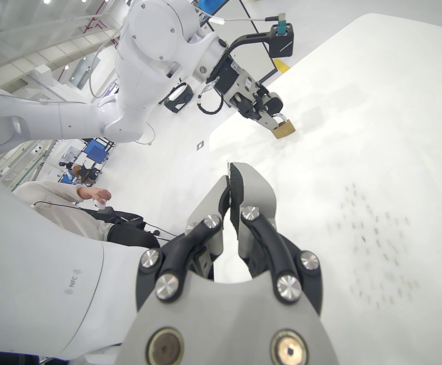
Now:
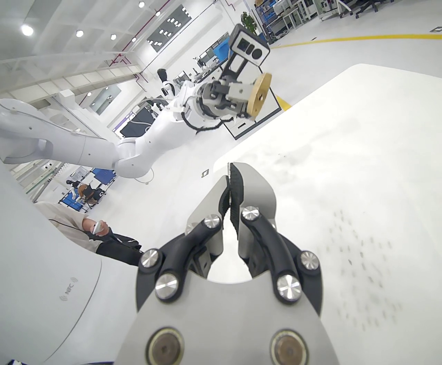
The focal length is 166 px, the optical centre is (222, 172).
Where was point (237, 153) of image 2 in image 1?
[234, 123]
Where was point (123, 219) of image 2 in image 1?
[123, 197]
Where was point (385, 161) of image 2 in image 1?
[402, 127]
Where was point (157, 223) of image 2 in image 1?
[157, 198]
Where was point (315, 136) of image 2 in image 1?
[322, 100]
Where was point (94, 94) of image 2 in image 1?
[72, 67]
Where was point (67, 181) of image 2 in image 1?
[60, 164]
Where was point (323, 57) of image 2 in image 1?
[322, 8]
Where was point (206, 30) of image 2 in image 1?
out of view
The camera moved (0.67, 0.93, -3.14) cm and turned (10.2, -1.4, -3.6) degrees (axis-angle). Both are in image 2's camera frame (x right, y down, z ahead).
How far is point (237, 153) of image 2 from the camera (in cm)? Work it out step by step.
Same point in image 1: (234, 123)
Lens distortion: small
Without the rotation = (234, 123) rotated by (-10.2, 1.4, 3.6) degrees = (240, 155)
Parallax in x = 240 − 237 = 3 px, too small to triangulate
Depth ≈ 60.9 cm
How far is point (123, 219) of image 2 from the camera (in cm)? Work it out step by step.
Same point in image 1: (123, 197)
Lens distortion: small
Without the rotation = (123, 197) rotated by (-10.2, 1.4, 3.6) degrees = (122, 221)
Parallax in y = 221 − 219 = 2 px, too small to triangulate
Depth ≈ 299.5 cm
